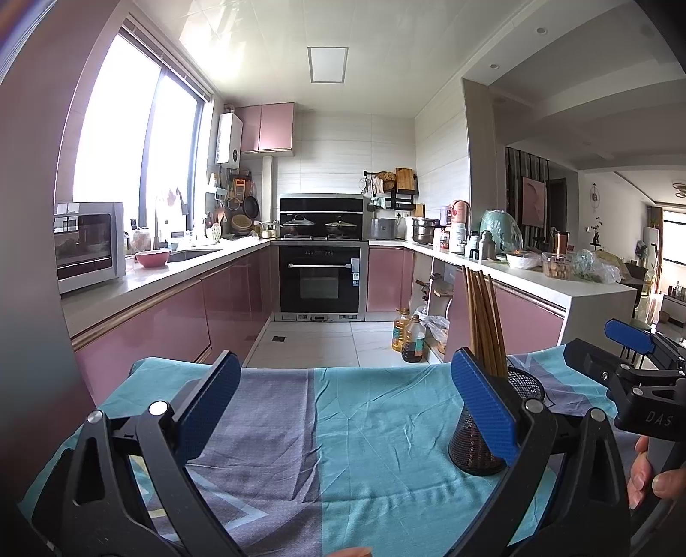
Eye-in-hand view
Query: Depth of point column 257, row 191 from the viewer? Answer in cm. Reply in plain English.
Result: It's 255.8 centimetres away.
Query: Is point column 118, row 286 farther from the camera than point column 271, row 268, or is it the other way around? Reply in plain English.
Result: Point column 271, row 268 is further.
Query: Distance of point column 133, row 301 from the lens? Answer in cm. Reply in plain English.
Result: Maybe 51.3 centimetres.
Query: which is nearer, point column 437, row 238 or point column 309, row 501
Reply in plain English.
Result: Point column 309, row 501 is nearer the lens.
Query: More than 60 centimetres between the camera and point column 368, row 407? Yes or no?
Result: no
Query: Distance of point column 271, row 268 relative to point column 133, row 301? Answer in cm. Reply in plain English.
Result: I get 174.8 centimetres.
